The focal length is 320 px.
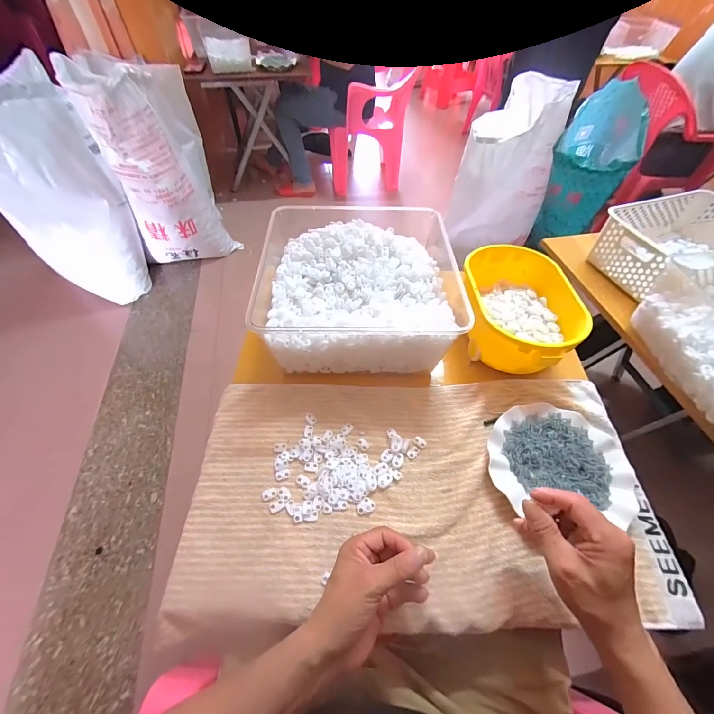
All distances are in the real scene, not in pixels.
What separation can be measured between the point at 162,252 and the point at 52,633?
1309 millimetres

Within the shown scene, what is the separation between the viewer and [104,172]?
125.1 centimetres

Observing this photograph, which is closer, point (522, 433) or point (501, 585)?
point (501, 585)

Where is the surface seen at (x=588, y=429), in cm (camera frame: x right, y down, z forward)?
(33.8, 10.6, 47.1)

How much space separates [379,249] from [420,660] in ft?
1.949

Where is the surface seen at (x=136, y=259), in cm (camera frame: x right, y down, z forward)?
(-90.8, -40.2, 133.1)

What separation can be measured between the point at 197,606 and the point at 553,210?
149.5 centimetres

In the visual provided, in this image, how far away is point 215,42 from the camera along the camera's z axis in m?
1.416

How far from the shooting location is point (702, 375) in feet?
1.630

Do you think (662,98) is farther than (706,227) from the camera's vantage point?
Yes

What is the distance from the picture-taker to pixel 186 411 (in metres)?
1.054

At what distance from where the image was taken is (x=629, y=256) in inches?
25.68

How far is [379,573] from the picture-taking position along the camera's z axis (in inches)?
12.04

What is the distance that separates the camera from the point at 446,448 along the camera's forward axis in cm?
46.7

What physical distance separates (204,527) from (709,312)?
0.848 m

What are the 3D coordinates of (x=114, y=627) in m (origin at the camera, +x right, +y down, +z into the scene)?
(-0.539, 0.600, 0.715)

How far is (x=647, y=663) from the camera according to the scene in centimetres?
26.1

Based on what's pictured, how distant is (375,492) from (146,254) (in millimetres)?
1511

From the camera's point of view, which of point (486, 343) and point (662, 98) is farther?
point (662, 98)

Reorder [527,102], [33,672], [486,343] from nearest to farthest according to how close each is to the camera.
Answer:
[486,343] < [33,672] < [527,102]

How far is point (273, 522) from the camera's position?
40.6cm

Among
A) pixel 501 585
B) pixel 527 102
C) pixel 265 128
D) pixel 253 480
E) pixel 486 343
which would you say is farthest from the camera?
pixel 265 128

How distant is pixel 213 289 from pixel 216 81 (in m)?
1.011
